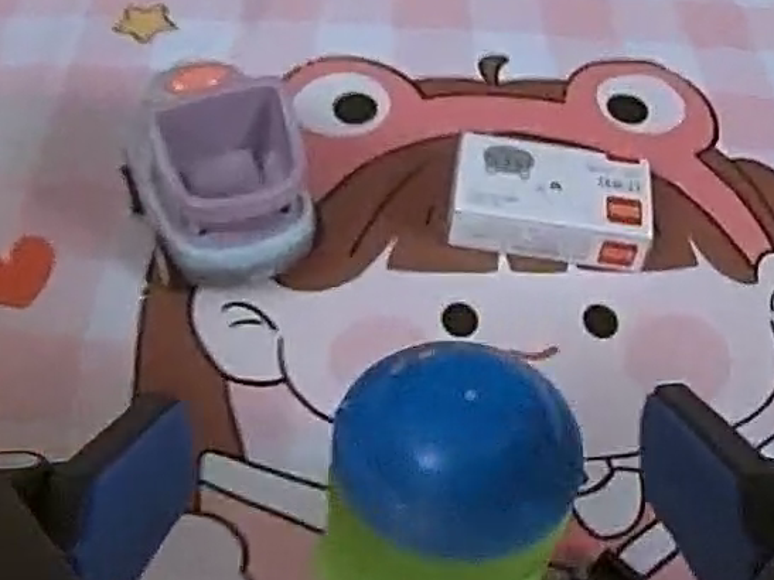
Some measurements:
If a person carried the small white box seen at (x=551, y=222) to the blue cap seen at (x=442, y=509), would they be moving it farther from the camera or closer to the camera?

closer

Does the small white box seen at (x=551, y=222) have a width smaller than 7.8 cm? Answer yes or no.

yes

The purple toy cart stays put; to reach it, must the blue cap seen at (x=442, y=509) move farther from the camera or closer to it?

farther

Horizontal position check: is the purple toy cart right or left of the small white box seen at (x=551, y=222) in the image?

left

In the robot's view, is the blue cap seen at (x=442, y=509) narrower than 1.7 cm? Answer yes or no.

no

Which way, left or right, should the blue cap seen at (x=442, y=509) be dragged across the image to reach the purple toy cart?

left

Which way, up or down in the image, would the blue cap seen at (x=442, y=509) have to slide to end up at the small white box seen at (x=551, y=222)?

up

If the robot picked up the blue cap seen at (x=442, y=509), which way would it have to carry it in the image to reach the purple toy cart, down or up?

up

